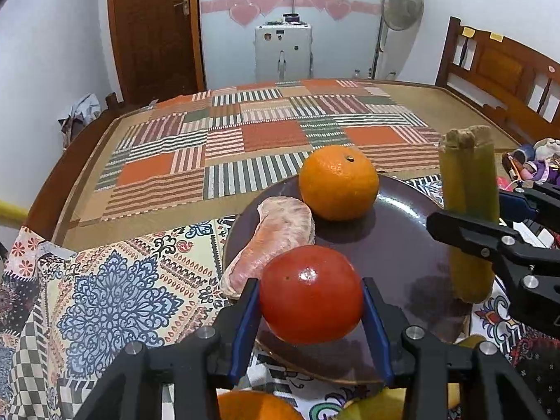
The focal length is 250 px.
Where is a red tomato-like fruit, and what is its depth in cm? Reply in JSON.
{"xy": [311, 294], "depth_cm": 9.4}
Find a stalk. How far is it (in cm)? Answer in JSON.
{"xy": [471, 210], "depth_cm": 11.3}
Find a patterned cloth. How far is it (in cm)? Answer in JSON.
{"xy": [117, 296], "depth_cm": 16.6}
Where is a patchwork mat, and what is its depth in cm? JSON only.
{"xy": [270, 139], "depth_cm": 68.9}
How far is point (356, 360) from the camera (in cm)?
13.4
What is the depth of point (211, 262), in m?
0.198
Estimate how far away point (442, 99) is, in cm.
116.2
